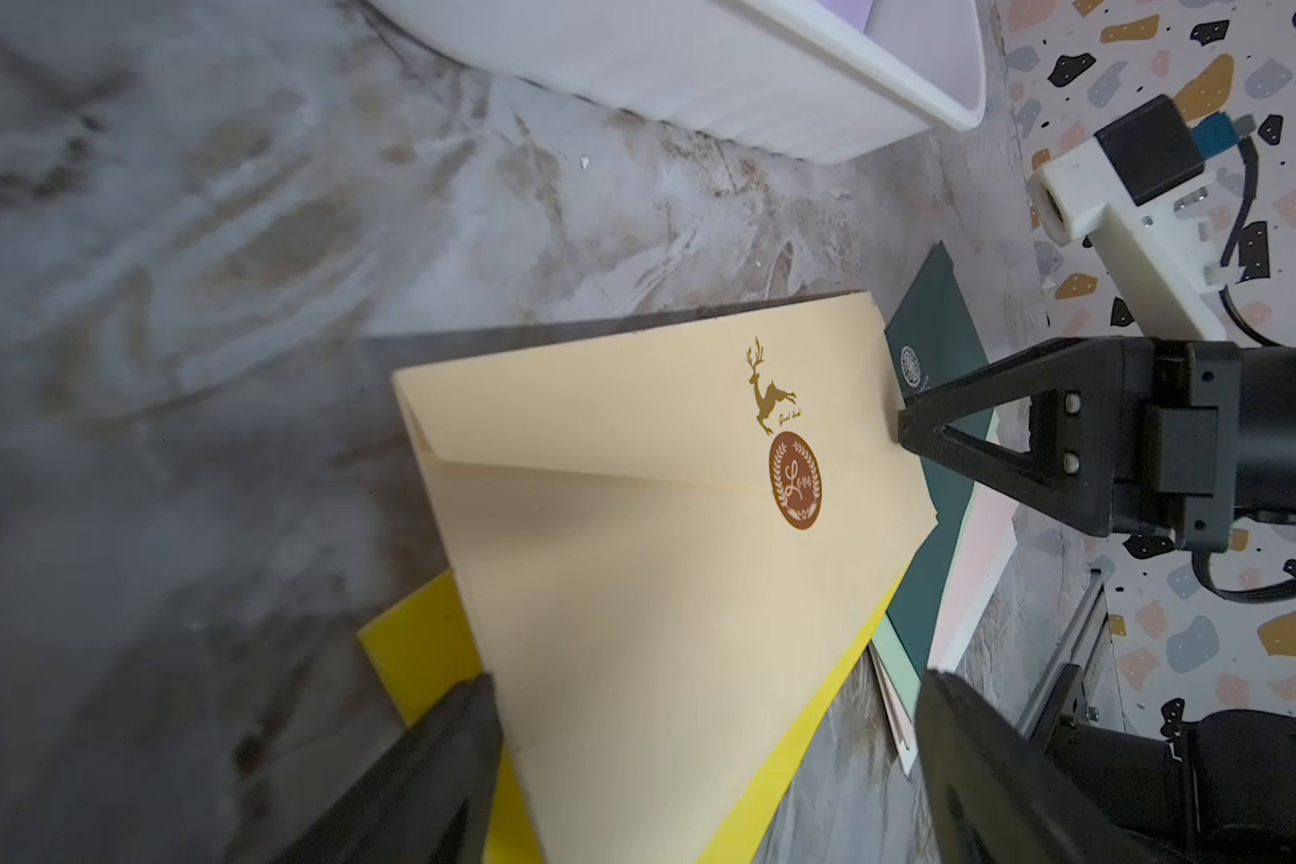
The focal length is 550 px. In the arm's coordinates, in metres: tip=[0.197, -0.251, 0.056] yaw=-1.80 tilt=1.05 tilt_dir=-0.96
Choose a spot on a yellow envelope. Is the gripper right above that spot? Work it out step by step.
Yellow envelope: at (419, 637)
Where the gripper would land: (596, 675)
Error right in the image ≈ -0.033 m
Error up in the image ≈ 0.010 m
Image right, in the arm's axes = (cos(yaw), sin(yaw)) = (cos(-1.80), sin(-1.80)) = (-0.227, -0.974)
Image up, in the arm's axes = (-sin(yaw), cos(yaw)) = (0.974, -0.227)
Move = error right × image right + error up × image up = -0.033 × (-0.227, -0.974) + 0.010 × (0.974, -0.227) = (0.017, 0.030) m
Goal = tip + move = (0.197, -0.251) + (0.017, 0.030) = (0.214, -0.221) m
Length of the move = √(0.017² + 0.030²) = 0.034 m
Lined up (within 0.02 m)? 0.034 ≥ 0.02, so no
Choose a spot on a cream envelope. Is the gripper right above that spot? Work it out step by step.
Cream envelope: at (658, 552)
Where the gripper would land: (596, 675)
Error right in the image ≈ 0.017 m
Error up in the image ≈ 0.023 m
Image right, in the arm's axes = (cos(yaw), sin(yaw)) = (cos(-1.80), sin(-1.80)) = (-0.227, -0.974)
Image up, in the arm's axes = (-sin(yaw), cos(yaw)) = (0.974, -0.227)
Move = error right × image right + error up × image up = 0.017 × (-0.227, -0.974) + 0.023 × (0.974, -0.227) = (0.019, -0.022) m
Goal = tip + move = (0.197, -0.251) + (0.019, -0.022) = (0.216, -0.273) m
Length of the move = √(0.019² + (-0.022)²) = 0.029 m
Lined up (within 0.02 m)? 0.029 ≥ 0.02, so no
